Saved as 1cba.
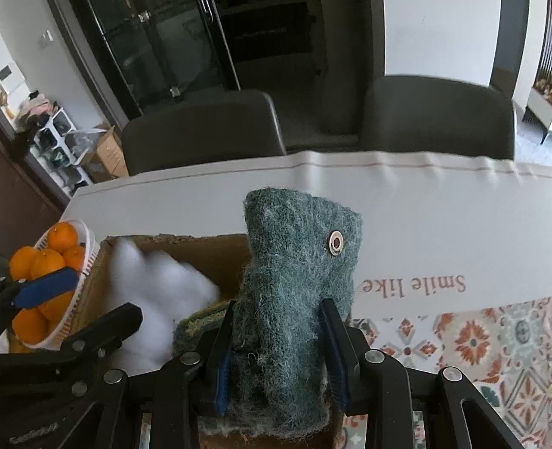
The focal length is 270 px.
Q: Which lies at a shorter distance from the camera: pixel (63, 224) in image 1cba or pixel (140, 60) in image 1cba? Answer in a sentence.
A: Weighing pixel (63, 224) in image 1cba against pixel (140, 60) in image 1cba for camera distance, the nearer is pixel (63, 224) in image 1cba.
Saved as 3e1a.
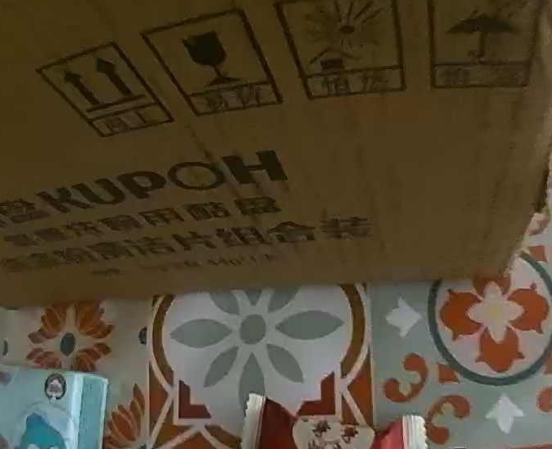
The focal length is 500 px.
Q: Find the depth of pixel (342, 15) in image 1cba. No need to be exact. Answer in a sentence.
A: From the look of it, pixel (342, 15) in image 1cba is 971 mm from the camera.
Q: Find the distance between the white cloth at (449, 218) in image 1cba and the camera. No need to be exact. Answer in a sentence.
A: The white cloth at (449, 218) in image 1cba has a depth from the camera of 339 mm.
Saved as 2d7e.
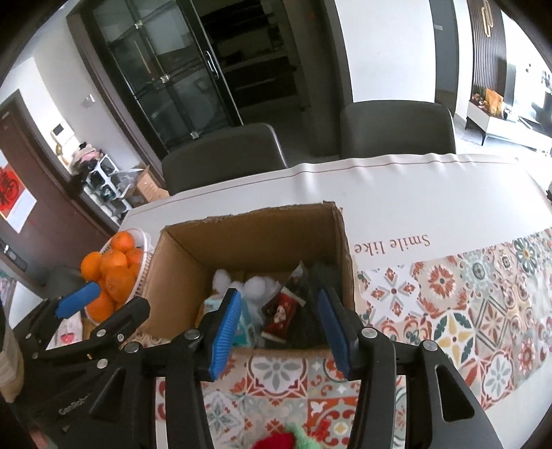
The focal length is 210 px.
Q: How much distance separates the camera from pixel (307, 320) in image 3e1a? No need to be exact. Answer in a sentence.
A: The estimated depth of pixel (307, 320) in image 3e1a from the camera is 187 mm.
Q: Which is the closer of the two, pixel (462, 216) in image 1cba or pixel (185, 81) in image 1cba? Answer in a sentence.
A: Out of pixel (462, 216) in image 1cba and pixel (185, 81) in image 1cba, closest to the camera is pixel (462, 216) in image 1cba.
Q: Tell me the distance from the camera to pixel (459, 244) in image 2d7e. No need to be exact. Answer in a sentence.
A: From the look of it, pixel (459, 244) in image 2d7e is 287 mm from the camera.
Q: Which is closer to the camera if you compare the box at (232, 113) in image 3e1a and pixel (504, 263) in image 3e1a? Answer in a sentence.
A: When the box at (232, 113) in image 3e1a and pixel (504, 263) in image 3e1a are compared by distance to the camera, the closer is the box at (232, 113) in image 3e1a.
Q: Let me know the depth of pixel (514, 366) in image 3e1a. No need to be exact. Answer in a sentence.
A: Along the camera's viewing axis, pixel (514, 366) in image 3e1a is 157 mm out.
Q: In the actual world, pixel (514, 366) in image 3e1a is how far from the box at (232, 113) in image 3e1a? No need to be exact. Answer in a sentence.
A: distance from pixel (514, 366) in image 3e1a to the box at (232, 113) in image 3e1a is roughly 132 mm
